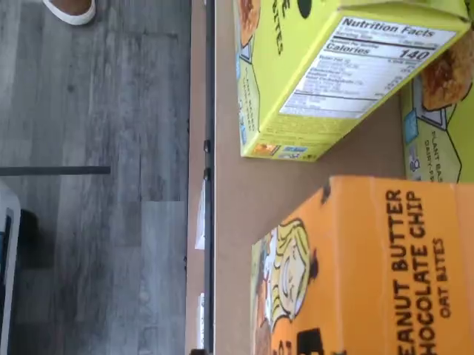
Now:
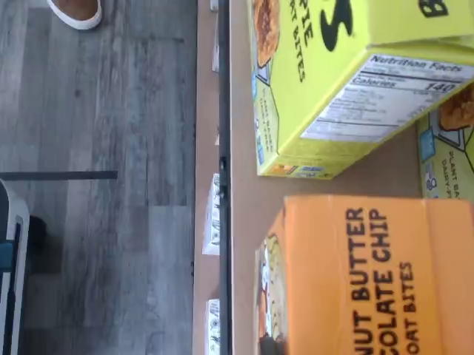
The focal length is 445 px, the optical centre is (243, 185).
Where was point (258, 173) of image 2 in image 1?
[242, 154]
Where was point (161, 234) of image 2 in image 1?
[154, 229]
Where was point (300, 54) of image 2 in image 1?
[278, 26]
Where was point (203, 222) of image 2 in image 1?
[196, 216]
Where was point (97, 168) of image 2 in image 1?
[90, 163]
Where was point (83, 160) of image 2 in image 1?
[76, 156]
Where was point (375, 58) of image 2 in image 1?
[346, 21]
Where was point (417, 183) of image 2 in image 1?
[401, 164]
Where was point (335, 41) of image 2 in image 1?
[309, 8]
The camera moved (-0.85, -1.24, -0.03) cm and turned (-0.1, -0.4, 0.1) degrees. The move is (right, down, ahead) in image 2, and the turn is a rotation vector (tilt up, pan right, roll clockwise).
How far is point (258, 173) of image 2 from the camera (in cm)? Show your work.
Same point in image 1: (242, 154)
Lens distortion: small
Corrected for the turn = (242, 154) rotated by (0.1, 0.4, -0.1) degrees = (245, 153)
Parallax in y = 153 − 173 = -20 px
Pixels from centre = 153 − 185 = -32 px
Depth = (focal length × move down − pixels from centre × move ahead) / parallax = (445 × (-1.24) − (-32) × (-0.03)) / (-20) = (-551.8 − 0.96) / (-20) = -552.76 / (-20) = 27.6 cm
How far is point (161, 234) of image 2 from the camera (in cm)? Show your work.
Same point in image 1: (154, 229)
Lens distortion: small
Corrected for the turn = (154, 229) rotated by (0.1, 0.4, -0.1) degrees = (157, 228)
Parallax in y = 228 − 234 = -6 px, too small to triangulate
Estimated depth ≈ 97.1 cm
